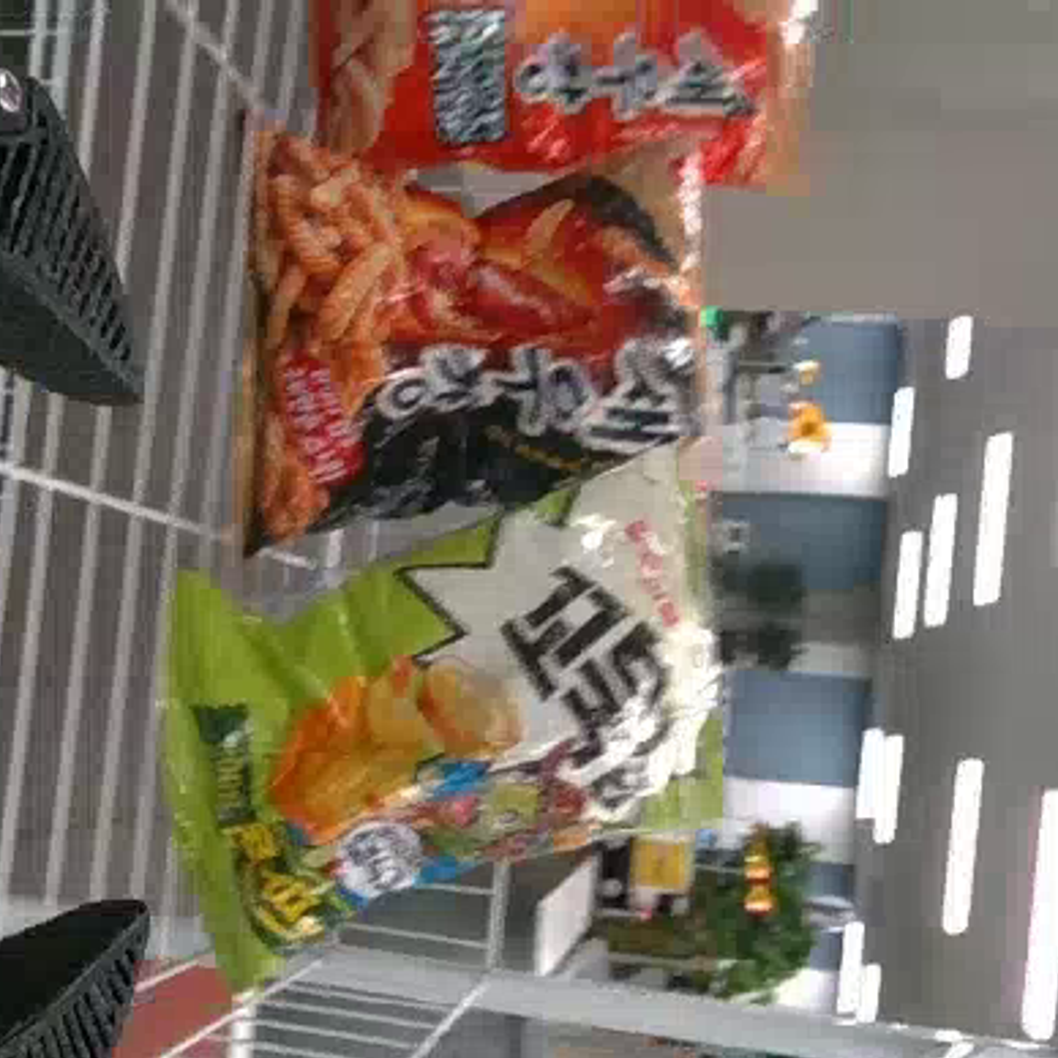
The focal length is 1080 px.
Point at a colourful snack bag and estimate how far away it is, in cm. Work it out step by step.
Pixel: (522, 83)
Edge pixels: (320, 92), (803, 92)
Size in the image = 803 - 320 = 483 px
Physical size ≈ 20.2 cm
Depth = focal length * physical size / size in the image = 1080 * 20.2 / 483 = 45.2 cm
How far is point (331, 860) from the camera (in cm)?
39.5
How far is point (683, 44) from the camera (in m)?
0.433
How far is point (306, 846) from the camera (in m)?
0.378
